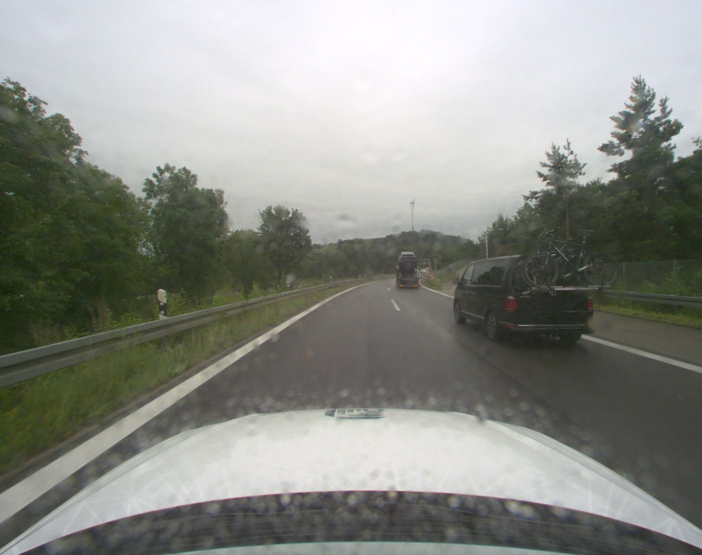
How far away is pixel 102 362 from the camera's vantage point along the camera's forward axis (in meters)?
4.86

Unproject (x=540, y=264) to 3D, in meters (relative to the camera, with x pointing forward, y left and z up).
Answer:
(6.23, -3.27, 0.21)

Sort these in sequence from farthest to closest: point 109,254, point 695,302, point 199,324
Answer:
point 109,254
point 695,302
point 199,324

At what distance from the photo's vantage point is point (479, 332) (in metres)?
9.26

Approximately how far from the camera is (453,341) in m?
8.09

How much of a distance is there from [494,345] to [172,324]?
637 centimetres

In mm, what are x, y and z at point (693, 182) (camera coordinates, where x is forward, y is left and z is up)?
(17298, -16477, 4499)

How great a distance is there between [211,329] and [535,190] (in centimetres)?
2804

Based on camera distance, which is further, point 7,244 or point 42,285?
point 42,285

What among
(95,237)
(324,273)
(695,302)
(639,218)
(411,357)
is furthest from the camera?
(324,273)

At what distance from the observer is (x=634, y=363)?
20.0 ft

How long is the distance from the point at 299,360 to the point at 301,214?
106 ft

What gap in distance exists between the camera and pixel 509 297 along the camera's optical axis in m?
6.89

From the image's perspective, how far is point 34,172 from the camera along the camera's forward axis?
885cm

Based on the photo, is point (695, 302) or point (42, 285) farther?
point (695, 302)

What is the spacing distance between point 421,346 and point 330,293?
17952 mm

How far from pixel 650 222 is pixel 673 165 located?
2.96 metres

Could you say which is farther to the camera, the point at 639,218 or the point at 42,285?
the point at 639,218

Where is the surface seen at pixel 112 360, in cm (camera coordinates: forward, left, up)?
(530, 350, -120)

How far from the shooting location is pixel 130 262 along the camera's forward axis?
16.7 meters

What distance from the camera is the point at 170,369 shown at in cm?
545

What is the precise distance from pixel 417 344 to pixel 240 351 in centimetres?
366

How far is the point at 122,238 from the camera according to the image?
18.2m
